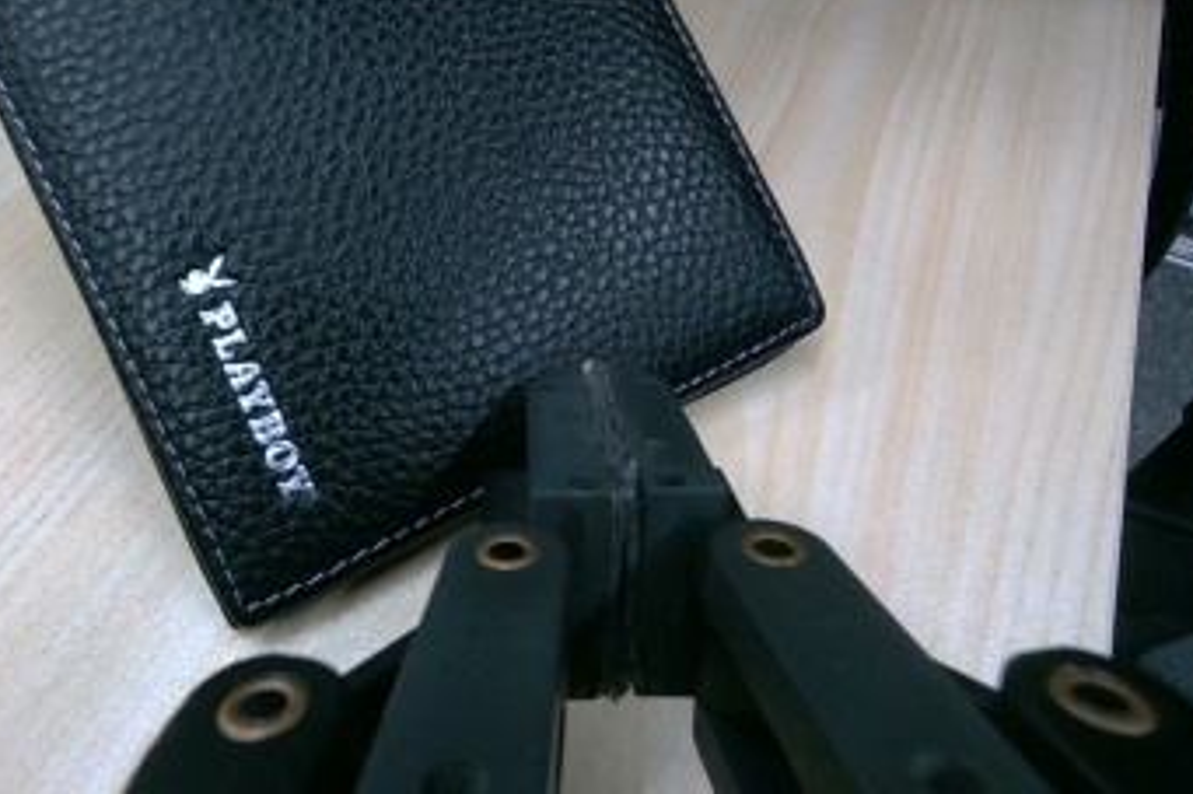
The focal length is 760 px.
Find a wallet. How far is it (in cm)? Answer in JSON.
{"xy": [393, 176], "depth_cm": 11.1}
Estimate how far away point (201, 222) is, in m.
0.104
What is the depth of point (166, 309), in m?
0.102
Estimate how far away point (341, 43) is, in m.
0.112
